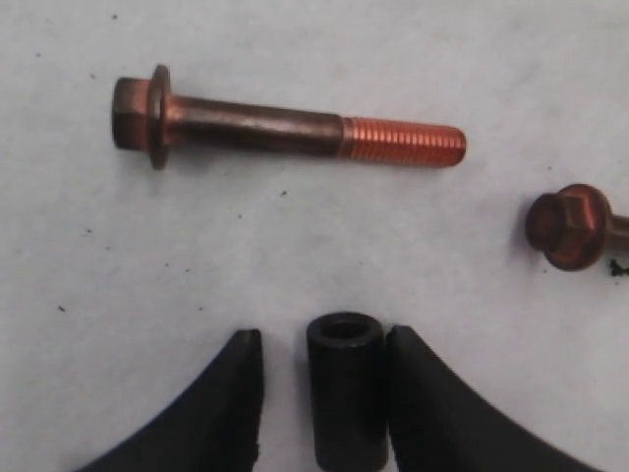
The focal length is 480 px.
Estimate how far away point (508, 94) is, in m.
0.118
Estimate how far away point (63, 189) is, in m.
0.109
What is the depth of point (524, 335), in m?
0.133
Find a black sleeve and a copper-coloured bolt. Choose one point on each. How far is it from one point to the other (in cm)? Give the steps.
Black sleeve: at (346, 388), depth: about 11.1 cm
Copper-coloured bolt: at (286, 122), depth: about 10.3 cm
Offset across the image: about 6.1 cm
Depth offset = 11.1 - 10.3 = 0.8 cm
Straight-line distance = sqrt(offset across the image^2 + depth offset^2) = sqrt(6.1^2 + 0.8^2) = 6.2 cm
